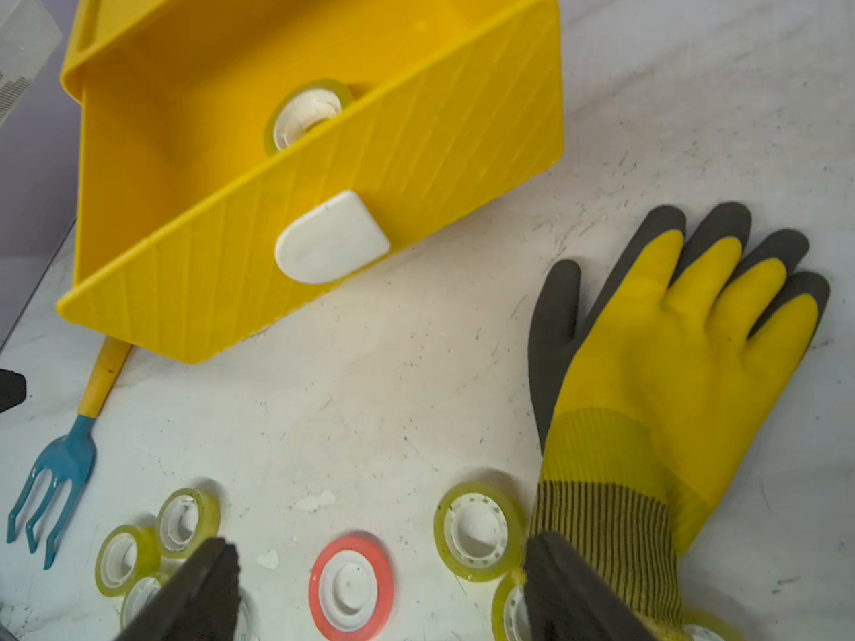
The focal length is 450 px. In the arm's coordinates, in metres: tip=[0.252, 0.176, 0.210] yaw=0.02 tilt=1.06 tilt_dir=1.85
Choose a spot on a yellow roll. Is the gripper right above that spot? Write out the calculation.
Yellow roll: pixel (126, 555)
Spot straight below the gripper: (523, 580)
Gap right in the picture ≈ -0.296 m
Gap up in the picture ≈ 0.014 m
Picture right, in the arm's axes = (cos(yaw), sin(yaw)) = (cos(0.02), sin(0.02)) = (1.000, 0.020)
Picture up, in the arm's axes = (-sin(yaw), cos(yaw)) = (-0.020, 1.000)
Move = gap right * picture right + gap up * picture up = -0.296 * (1.000, 0.020) + 0.014 * (-0.020, 1.000) = (-0.296, 0.008) m
Target = tip + move = (0.252, 0.176) + (-0.296, 0.008) = (-0.044, 0.184) m
Distance to move = sqrt((-0.296)^2 + 0.008^2) = 0.296 m
Lined up (within 0.02 m)? 0.296 >= 0.02, so no
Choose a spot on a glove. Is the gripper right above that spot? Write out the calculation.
Glove: pixel (655, 387)
Spot straight below the gripper: (523, 580)
Gap right in the picture ≈ 0.084 m
Gap up in the picture ≈ 0.079 m
Picture right, in the arm's axes = (cos(yaw), sin(yaw)) = (cos(0.02), sin(0.02)) = (1.000, 0.020)
Picture up, in the arm's axes = (-sin(yaw), cos(yaw)) = (-0.020, 1.000)
Move = gap right * picture right + gap up * picture up = 0.084 * (1.000, 0.020) + 0.079 * (-0.020, 1.000) = (0.082, 0.081) m
Target = tip + move = (0.252, 0.176) + (0.082, 0.081) = (0.334, 0.257) m
Distance to move = sqrt(0.082^2 + 0.081^2) = 0.115 m
Lined up (within 0.02 m)? 0.115 >= 0.02, so no
